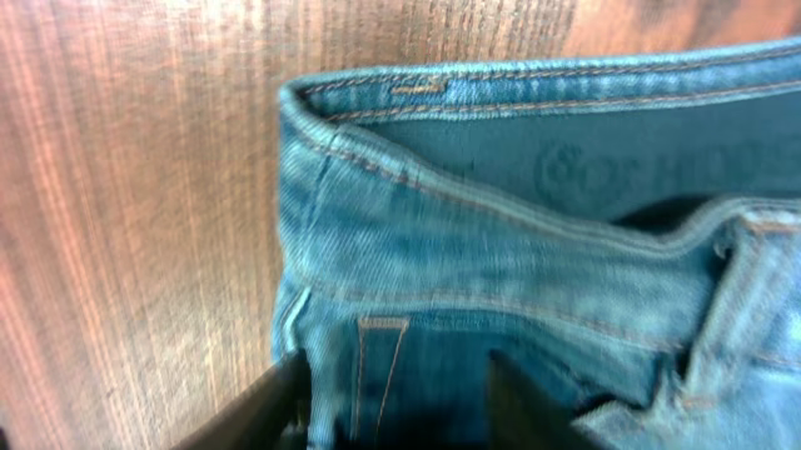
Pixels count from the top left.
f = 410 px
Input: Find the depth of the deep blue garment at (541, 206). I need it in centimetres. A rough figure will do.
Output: 10
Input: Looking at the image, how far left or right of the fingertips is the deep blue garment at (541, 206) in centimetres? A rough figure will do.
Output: 4 to the right
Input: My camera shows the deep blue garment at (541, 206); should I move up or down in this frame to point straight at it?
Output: up
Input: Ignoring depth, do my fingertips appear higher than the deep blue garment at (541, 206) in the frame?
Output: no
